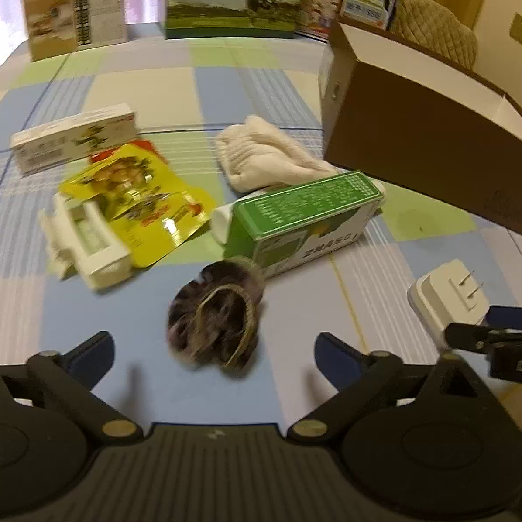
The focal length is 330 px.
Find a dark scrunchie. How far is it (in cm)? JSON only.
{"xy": [214, 318], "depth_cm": 16.8}
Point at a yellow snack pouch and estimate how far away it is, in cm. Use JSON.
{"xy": [141, 202], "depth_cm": 23.6}
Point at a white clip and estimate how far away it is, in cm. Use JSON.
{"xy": [85, 247], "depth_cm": 20.4}
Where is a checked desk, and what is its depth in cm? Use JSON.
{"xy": [14, 301], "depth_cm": 20.3}
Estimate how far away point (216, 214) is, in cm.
23.4
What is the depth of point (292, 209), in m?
0.20
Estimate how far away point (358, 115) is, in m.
0.27
